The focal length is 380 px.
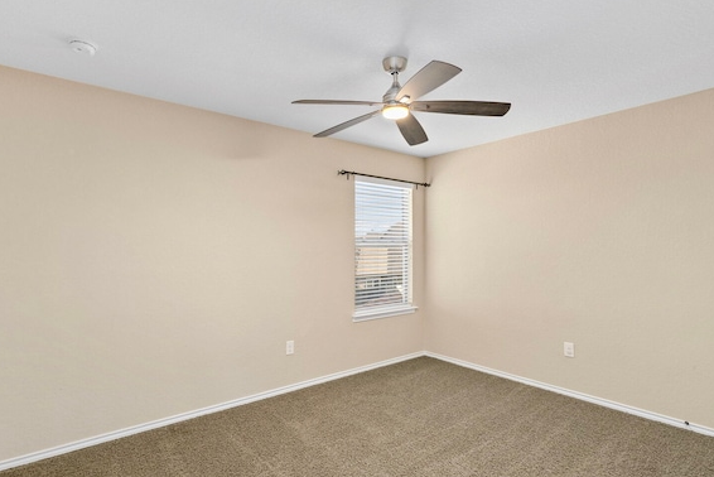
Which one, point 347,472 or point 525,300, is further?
point 525,300

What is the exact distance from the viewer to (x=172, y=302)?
9.49 feet

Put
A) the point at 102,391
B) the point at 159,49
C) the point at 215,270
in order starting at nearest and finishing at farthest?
the point at 159,49
the point at 102,391
the point at 215,270

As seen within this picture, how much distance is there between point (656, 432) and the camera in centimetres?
280

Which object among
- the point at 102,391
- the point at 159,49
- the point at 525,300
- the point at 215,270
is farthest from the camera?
the point at 525,300

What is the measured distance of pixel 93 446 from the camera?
2518 mm

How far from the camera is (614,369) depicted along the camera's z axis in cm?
324

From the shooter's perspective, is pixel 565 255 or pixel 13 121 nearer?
pixel 13 121

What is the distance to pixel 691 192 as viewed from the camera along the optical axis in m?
2.88

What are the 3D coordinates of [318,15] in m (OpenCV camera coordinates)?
(-0.19, -1.07, 1.85)

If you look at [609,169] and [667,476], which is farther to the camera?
[609,169]

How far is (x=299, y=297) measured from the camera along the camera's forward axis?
365 cm

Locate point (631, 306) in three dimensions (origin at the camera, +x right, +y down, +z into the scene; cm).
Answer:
(221, 55, 316)

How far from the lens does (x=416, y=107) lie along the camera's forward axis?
2.17 m

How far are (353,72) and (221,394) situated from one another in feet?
8.77

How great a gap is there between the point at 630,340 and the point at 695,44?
216 centimetres

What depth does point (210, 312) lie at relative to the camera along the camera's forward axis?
3.08m

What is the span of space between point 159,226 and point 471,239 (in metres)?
3.13

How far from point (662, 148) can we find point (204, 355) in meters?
3.91

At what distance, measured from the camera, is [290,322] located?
3.58 m

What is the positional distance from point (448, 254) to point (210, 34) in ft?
11.1

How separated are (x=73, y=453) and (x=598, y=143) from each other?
15.0 ft

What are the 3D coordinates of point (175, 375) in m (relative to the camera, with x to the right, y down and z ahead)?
(-1.40, 1.05, 2.91)
